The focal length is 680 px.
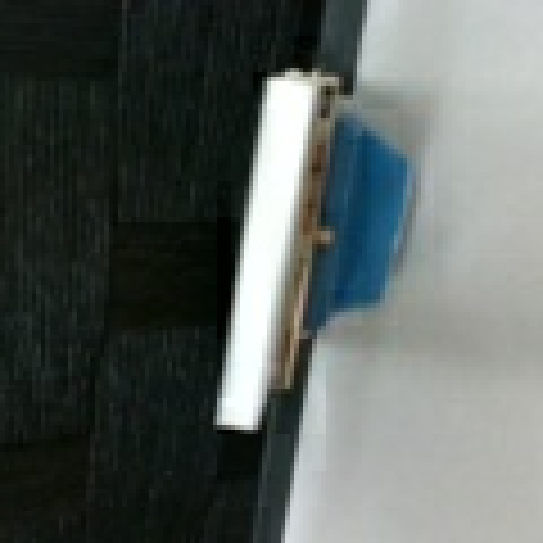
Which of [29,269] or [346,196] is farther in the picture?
[29,269]

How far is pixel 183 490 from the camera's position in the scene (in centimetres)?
20.6

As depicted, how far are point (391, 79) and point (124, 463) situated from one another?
0.131 meters

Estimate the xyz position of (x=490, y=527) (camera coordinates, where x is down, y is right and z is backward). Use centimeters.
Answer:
(4.6, 3.8, -13.5)

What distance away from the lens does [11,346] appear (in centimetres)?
15.9

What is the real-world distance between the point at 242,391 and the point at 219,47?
0.083 meters

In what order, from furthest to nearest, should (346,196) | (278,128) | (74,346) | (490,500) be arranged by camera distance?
(74,346), (490,500), (346,196), (278,128)

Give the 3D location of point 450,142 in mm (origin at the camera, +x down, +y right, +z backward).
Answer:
(-25, 26, -113)

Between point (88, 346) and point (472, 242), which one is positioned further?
point (88, 346)

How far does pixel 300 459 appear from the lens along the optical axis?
0.137 m

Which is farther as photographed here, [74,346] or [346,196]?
[74,346]

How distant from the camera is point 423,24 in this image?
108 mm

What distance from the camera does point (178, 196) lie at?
156mm

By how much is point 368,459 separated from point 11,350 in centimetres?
8.6

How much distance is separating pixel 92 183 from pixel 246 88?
0.039m

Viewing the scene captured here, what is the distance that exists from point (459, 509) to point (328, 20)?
0.093 m

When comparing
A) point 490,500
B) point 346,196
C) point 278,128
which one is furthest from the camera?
point 490,500

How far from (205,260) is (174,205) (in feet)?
0.055

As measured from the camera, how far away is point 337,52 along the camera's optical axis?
0.339 ft

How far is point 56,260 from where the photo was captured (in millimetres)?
153

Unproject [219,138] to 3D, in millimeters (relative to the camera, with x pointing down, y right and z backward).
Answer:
(-35, -16, -153)

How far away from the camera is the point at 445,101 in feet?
0.364

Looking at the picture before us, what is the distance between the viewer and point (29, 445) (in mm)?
176
